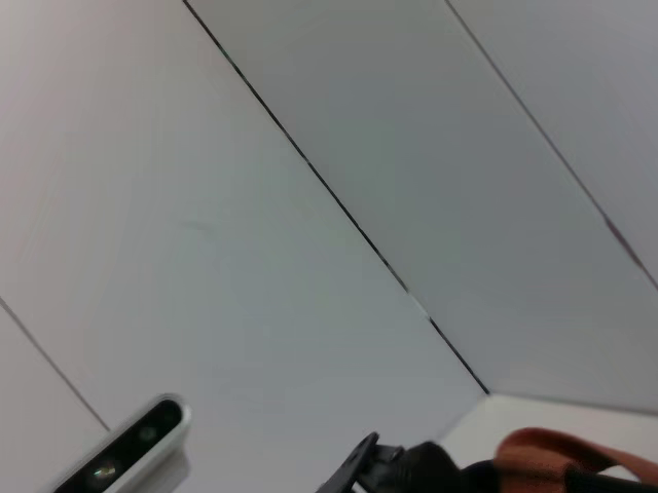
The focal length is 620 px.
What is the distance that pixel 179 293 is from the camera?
0.775m

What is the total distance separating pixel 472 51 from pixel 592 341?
30.0cm

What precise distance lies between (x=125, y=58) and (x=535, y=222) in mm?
550

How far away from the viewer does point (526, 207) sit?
543 mm

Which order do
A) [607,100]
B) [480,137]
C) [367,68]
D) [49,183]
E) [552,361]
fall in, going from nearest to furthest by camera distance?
[607,100] < [480,137] < [367,68] < [552,361] < [49,183]

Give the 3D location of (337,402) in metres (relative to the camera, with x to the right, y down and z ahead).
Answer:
(0.002, 0.201, 0.813)

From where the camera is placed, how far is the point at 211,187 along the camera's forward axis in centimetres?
80.2

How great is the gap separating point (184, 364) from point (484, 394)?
0.409 metres

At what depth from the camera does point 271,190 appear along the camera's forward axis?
822mm

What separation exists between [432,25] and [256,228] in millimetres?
394

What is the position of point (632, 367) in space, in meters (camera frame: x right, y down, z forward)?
(0.269, 0.108, 0.571)

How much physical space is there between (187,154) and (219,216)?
89 mm

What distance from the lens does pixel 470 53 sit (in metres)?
0.480

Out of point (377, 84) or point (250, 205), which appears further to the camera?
point (250, 205)

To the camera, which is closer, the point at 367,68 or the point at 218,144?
the point at 367,68

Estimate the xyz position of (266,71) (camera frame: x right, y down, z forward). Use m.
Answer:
(-0.085, -0.218, 0.769)

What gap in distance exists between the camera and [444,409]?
2.795 ft

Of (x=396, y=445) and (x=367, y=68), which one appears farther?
(x=396, y=445)

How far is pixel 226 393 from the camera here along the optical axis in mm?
775

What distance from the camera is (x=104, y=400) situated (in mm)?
735

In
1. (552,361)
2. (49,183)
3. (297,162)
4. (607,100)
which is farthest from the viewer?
(297,162)

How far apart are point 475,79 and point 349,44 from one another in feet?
0.511

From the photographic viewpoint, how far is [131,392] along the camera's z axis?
29.30 inches
